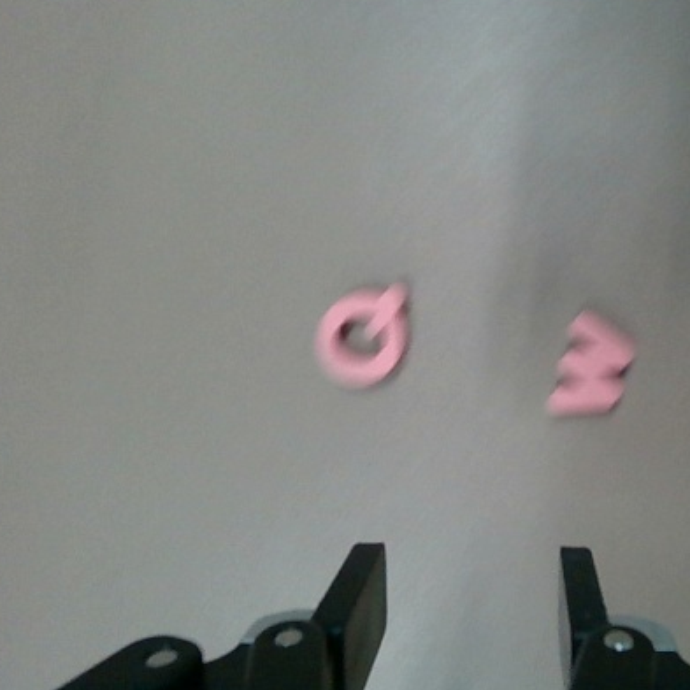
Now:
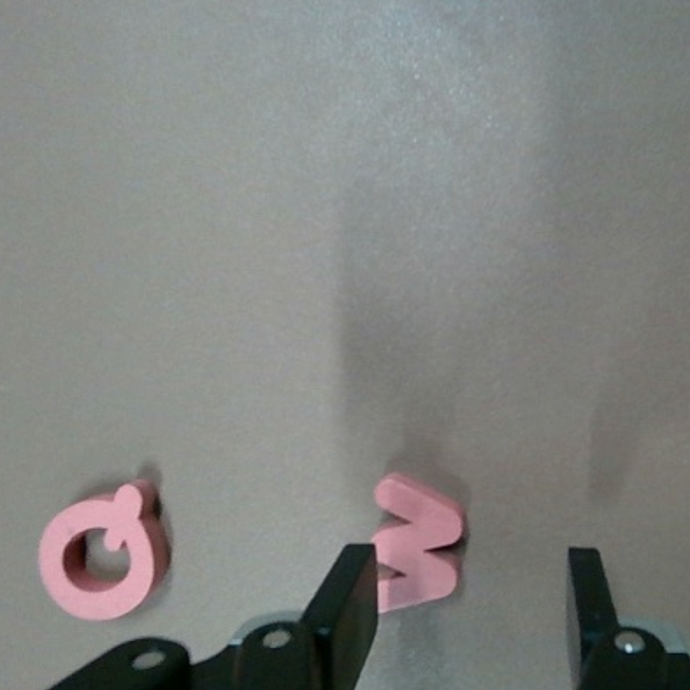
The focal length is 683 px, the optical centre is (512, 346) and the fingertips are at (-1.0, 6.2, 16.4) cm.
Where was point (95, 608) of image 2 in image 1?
[353, 375]
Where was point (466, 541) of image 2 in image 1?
[630, 371]
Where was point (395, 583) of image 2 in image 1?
[577, 392]
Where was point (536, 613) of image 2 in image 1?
[673, 436]
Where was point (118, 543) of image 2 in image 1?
[379, 329]
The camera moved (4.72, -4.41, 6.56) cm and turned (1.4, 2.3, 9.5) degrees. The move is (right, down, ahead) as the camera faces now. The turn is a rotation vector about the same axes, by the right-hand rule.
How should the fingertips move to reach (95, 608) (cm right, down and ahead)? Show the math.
Same point in image 1: (353, 375)
Lens distortion: small
Corrected for the turn = (353, 375) rotated by (-1.4, -2.3, -9.5) degrees = (332, 420)
Parallax in x = 332 - 95 = 237 px
Pixels from centre = 332 - 512 = -180 px
Depth = (focal length * move right - pixels from centre * move ahead) / parallax = (683 * 4.72 - (-180) * 6.56) / 237 = (3223.76 - (-1180.8)) / 237 = 4404.56 / 237 = 18.6 cm
Right of the camera ~ -11.5 cm
Down from the camera ~ 7.2 cm
From the fingertips = (right, down, depth) - fingertips = (-11.5, 7.2, 18.6) - (-1.0, 6.2, 16.4) = (-10.5, 1.0, 2.2) cm
Between the fingers? no
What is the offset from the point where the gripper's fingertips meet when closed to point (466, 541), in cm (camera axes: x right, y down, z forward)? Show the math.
Same point in image 1: (630, 371)
Lens distortion: small
Corrected for the turn = (630, 371) rotated by (-1.4, -2.3, -9.5) degrees = (606, 370)
Parallax in y = 370 - 541 = -171 px
Pixels from centre = 370 - 346 = 24 px
Depth = (focal length * move down - pixels from centre * move ahead) / parallax = (683 * (-4.41) - 24 * 6.56) / (-171) = (-3012.03 - 157.44) / (-171) = -3169.47 / (-171) = 18.5 cm
Right of the camera = (x - centre x) * depth / focal length = (466 - 512) * 18.5 / 683 = -1.2 cm
Down from the camera = (y - centre y) * depth / focal length = (541 - 346) * 18.5 / 683 = 5.3 cm
From the fingertips = (right, down, depth) - fingertips = (-1.2, 5.3, 18.5) - (-1.0, 6.2, 16.4) = (-0.2, -0.9, 2.1) cm
Between the fingers? no
